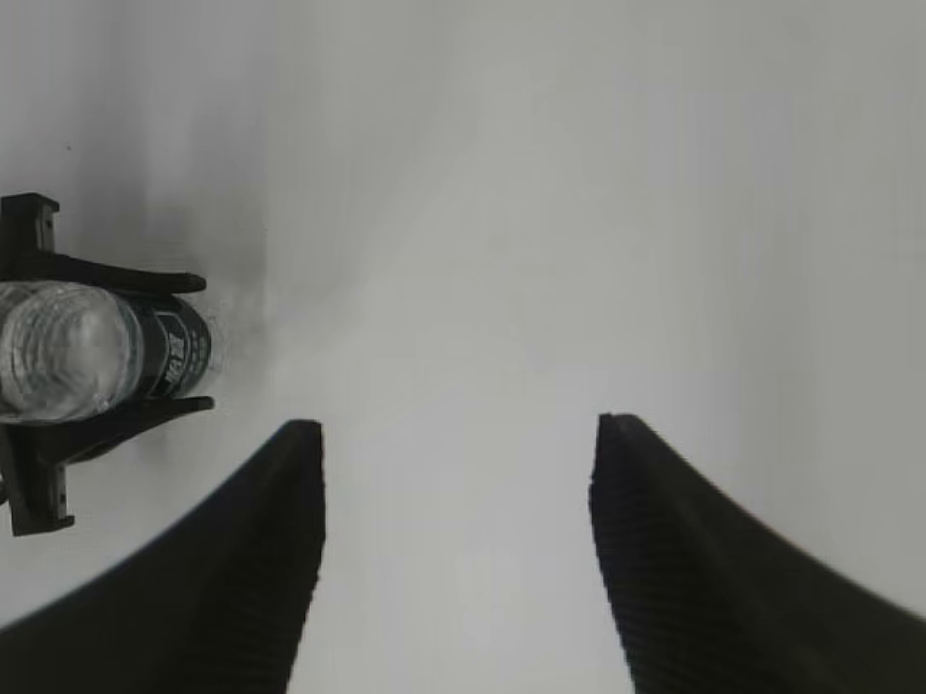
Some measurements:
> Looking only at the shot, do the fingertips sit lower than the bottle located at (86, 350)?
yes
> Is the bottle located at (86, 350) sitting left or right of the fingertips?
left
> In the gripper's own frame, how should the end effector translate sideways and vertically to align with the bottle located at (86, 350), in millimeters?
left 134; down 45
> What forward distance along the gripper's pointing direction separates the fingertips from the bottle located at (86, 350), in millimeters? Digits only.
137
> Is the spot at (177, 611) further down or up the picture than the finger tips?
down
